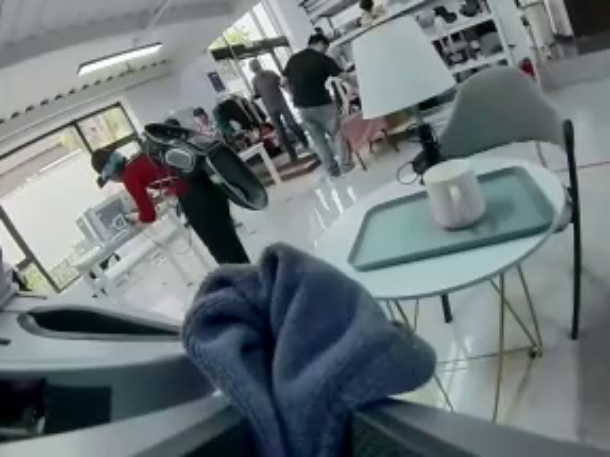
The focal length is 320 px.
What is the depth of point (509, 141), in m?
0.97
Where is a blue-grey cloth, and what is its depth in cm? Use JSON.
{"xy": [290, 339], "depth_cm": 9.6}
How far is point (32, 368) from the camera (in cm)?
7.9
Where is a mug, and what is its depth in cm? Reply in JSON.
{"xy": [449, 183], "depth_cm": 45.1}
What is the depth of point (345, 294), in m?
0.10
